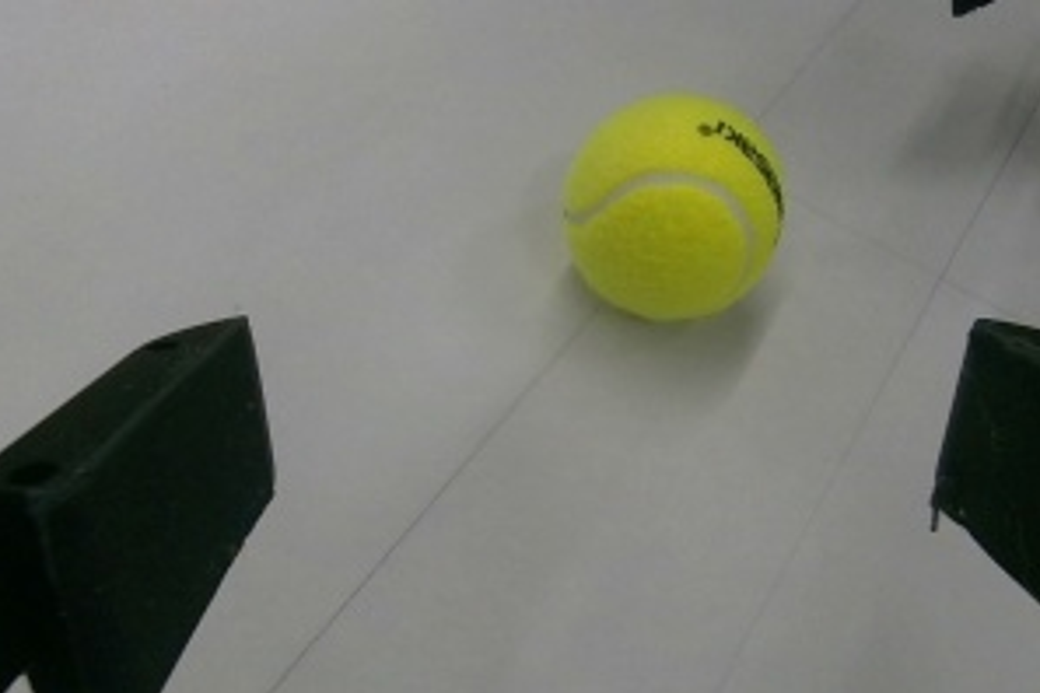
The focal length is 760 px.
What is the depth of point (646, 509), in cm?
22.1
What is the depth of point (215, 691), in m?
0.18
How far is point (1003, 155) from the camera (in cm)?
31.9
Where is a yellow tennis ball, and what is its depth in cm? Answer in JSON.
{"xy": [674, 197], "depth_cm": 20.4}
